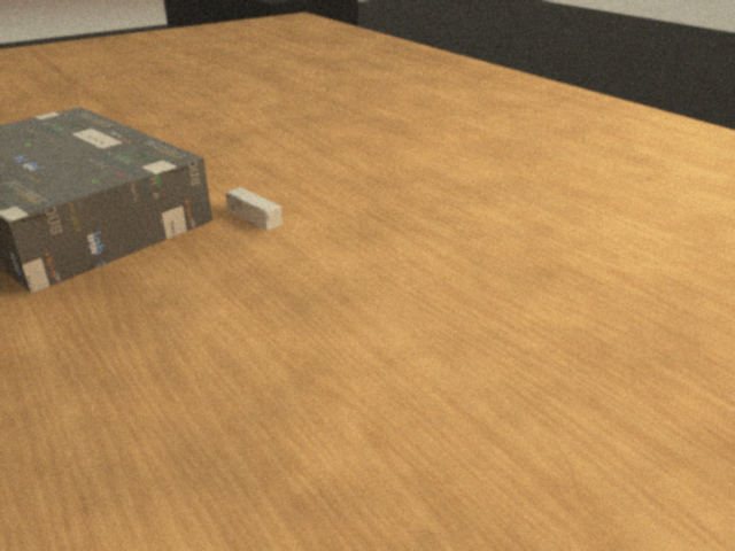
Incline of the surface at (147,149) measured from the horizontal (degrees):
0
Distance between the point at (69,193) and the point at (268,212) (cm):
14
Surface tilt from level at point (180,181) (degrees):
90
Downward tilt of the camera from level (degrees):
31
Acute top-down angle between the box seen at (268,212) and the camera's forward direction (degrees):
46
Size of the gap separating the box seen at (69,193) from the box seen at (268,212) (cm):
2
